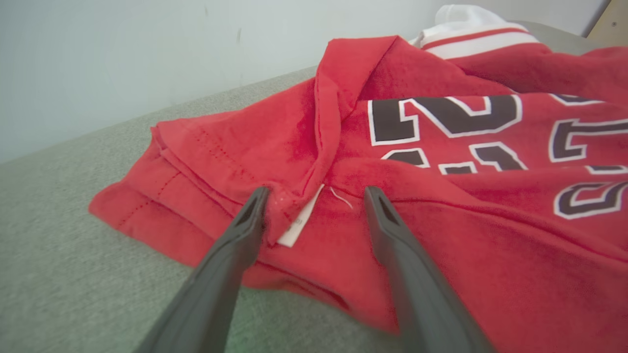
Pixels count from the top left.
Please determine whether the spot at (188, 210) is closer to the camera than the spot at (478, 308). no
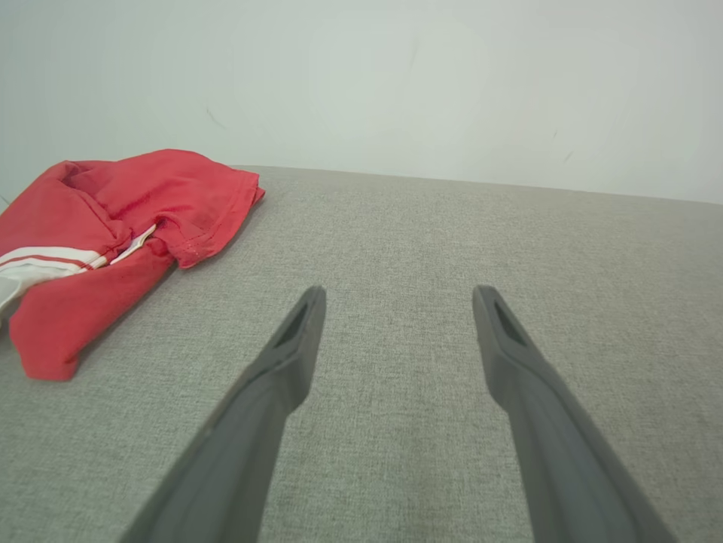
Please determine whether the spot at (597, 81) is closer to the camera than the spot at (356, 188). no
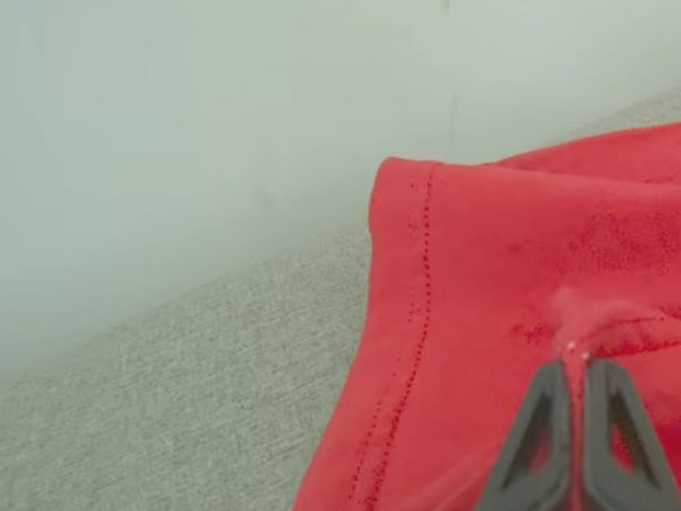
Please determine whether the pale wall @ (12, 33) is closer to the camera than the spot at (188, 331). no
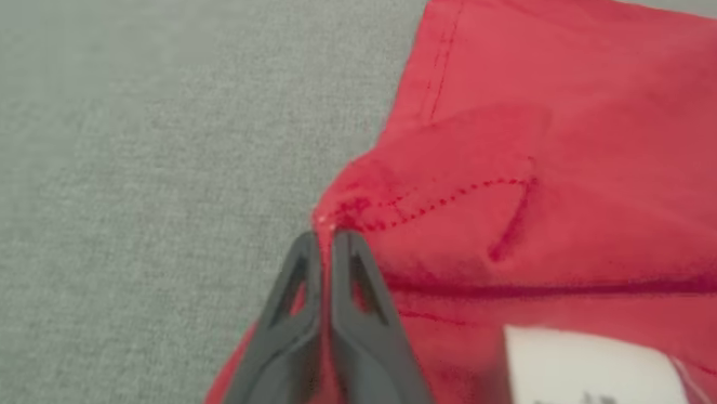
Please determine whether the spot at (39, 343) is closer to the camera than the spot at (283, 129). yes
